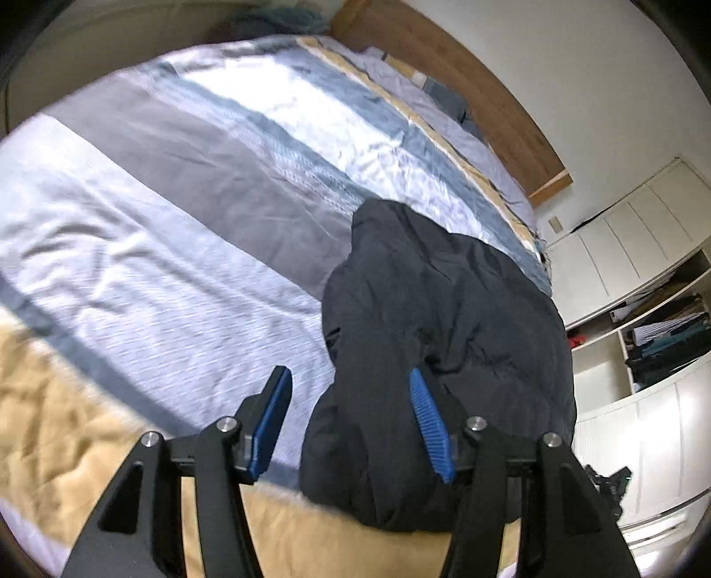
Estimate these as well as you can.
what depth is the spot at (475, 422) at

0.071 m

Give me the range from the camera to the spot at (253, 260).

0.274 m

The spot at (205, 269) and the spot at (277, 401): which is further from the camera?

the spot at (205, 269)

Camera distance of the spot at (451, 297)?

0.228 m

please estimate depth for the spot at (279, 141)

0.381 m

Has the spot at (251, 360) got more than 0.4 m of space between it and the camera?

no

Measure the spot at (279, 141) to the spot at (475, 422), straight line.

0.454 m

